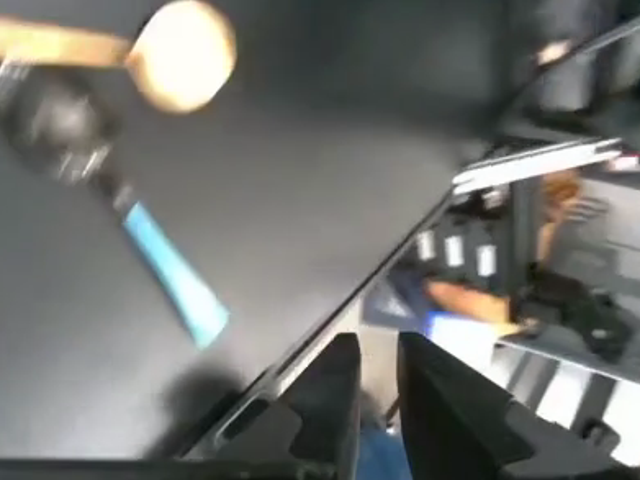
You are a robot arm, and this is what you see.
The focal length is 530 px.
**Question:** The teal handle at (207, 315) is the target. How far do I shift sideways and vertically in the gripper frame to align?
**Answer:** left 7.6 centimetres, down 7.2 centimetres

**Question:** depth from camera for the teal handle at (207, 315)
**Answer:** approx. 29.2 centimetres

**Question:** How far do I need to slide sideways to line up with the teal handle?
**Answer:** left 7.6 centimetres

